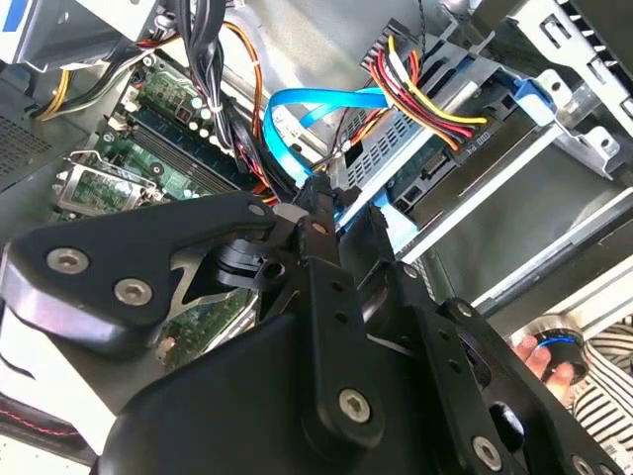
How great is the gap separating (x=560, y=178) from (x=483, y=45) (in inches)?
3.71

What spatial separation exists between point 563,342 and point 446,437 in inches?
16.88

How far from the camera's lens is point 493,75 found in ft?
0.572

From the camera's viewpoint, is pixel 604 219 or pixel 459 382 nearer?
pixel 459 382

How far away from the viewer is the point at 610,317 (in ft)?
1.414

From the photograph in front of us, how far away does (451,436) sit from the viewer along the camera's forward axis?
65 mm

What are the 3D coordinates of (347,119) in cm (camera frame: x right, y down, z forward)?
(2.5, -8.7, 29.2)

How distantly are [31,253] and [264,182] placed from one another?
0.691 ft

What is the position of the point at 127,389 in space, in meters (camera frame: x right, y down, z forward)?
(-0.030, 0.025, 0.063)

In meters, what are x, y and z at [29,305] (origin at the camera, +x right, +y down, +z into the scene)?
(-0.046, 0.011, 0.062)

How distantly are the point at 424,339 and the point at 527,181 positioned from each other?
8.01 inches

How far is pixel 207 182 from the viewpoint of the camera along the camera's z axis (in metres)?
0.324

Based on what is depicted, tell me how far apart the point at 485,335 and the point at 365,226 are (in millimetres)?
56

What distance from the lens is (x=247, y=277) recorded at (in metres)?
0.110

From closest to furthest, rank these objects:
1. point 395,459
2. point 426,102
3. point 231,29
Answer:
point 395,459, point 426,102, point 231,29

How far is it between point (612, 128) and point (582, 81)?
2.5 cm

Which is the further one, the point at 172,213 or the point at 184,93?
the point at 184,93

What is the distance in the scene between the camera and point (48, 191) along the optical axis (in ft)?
1.013

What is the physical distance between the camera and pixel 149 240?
81 millimetres

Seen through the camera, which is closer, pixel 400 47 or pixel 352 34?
pixel 400 47

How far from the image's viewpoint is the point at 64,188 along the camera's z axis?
30.7 centimetres

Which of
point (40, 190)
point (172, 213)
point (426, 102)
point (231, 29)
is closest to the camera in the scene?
point (172, 213)

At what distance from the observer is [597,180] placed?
0.194m
